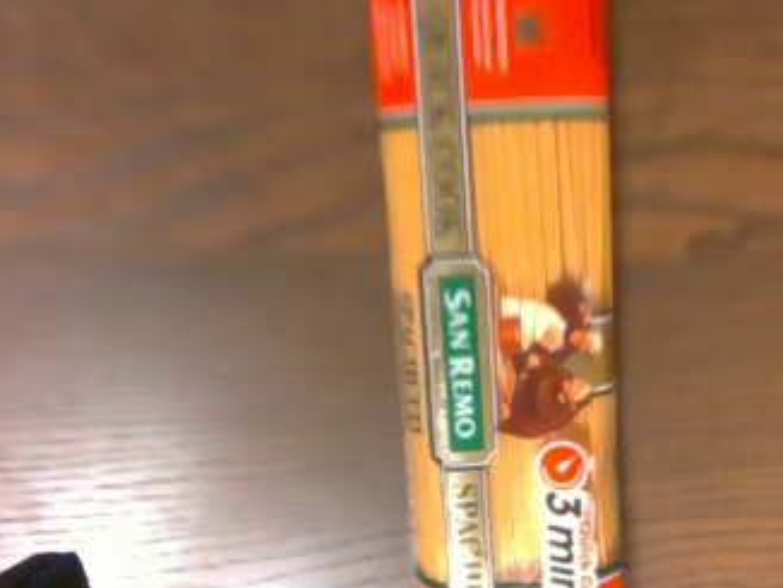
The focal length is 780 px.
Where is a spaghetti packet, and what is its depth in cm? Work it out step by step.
Pixel: (486, 3)
Endpoints: (396, 335), (611, 318)
Size in the image = √((611 - 396)² + (335 - 318)²) = 216 px
Real size ≈ 8.1 cm
Distance = focal length × real size / size in the image = 780 × 8.1 / 216 = 29.2 cm
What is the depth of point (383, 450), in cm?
32.1
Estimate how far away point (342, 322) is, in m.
0.311
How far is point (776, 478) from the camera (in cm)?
34.4
